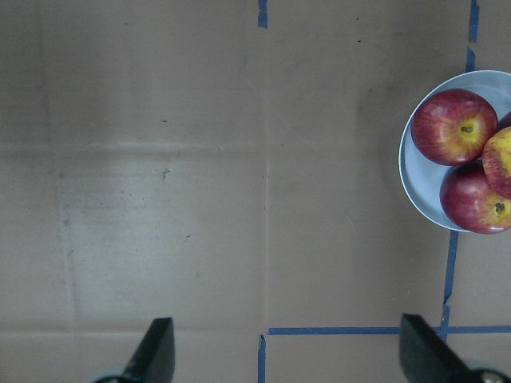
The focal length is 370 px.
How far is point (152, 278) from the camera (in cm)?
46.3
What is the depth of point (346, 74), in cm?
41.9
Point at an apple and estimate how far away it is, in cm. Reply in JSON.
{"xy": [453, 124], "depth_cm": 36.1}
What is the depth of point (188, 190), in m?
0.442
